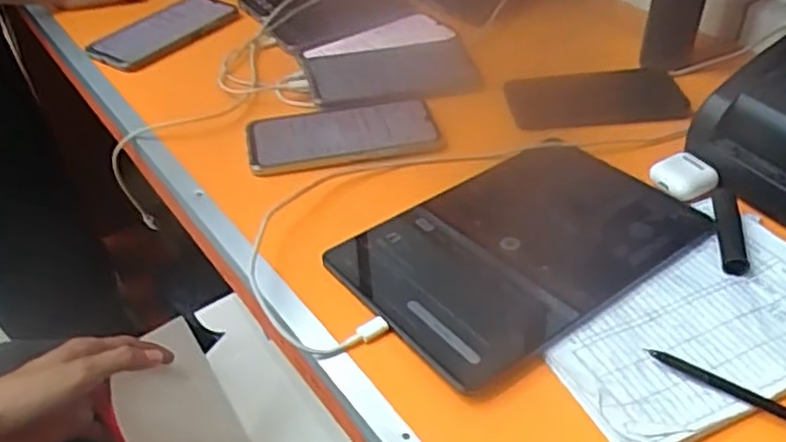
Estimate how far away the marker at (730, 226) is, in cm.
53.2
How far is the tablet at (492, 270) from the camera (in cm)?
53.6
